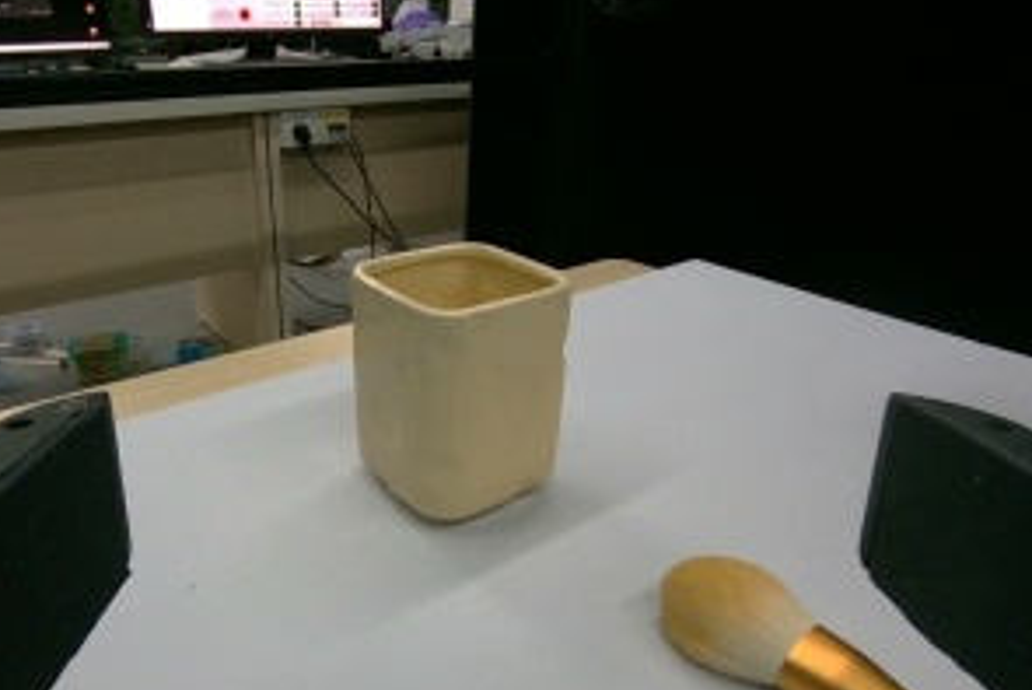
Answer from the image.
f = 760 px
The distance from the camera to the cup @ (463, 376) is 32 cm.
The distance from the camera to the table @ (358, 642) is 29 cm.
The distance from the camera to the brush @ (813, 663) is 26 cm.
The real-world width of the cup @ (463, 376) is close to 10 cm.
